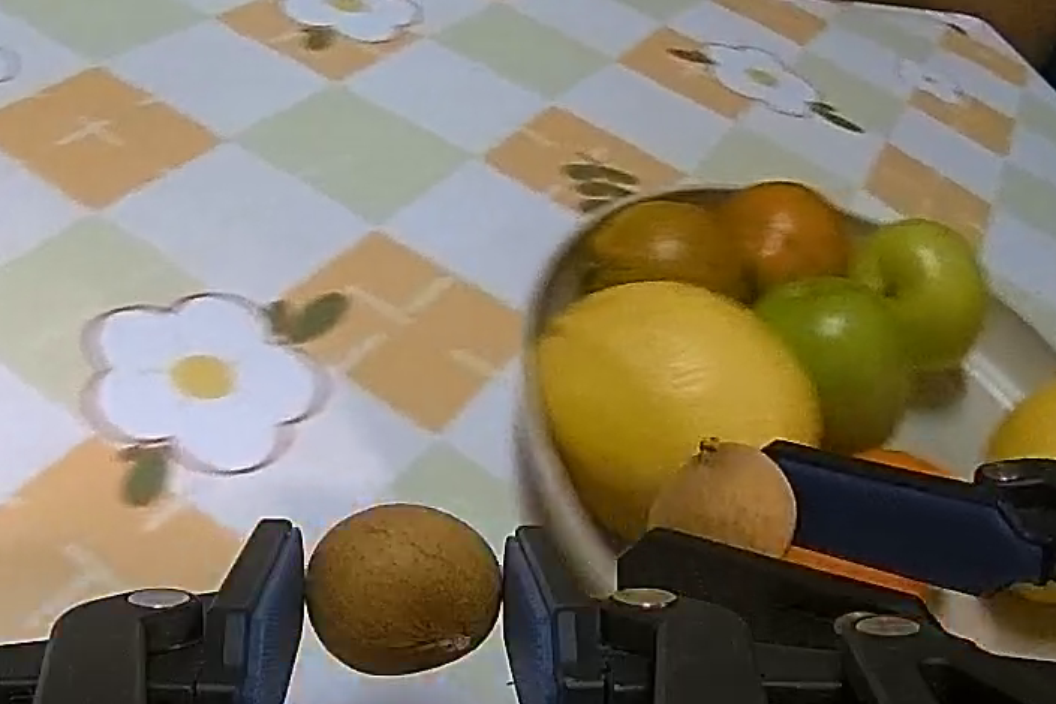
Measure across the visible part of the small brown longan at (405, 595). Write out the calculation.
Real size ≈ 2.4 cm
Opposite edges: (405, 504), (405, 674)
Size in the image = 674 - 504 = 170 px
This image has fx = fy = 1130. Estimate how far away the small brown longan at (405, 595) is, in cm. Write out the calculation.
Distance = focal length × real size / size in the image = 1130 × 2.4 / 170 = 16.0 cm
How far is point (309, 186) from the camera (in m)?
0.324
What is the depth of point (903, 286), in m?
0.290
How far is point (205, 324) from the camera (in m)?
0.273
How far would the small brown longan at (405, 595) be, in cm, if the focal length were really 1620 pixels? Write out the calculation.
Distance = focal length × real size / size in the image = 1620 × 2.4 / 170 = 22.9 cm
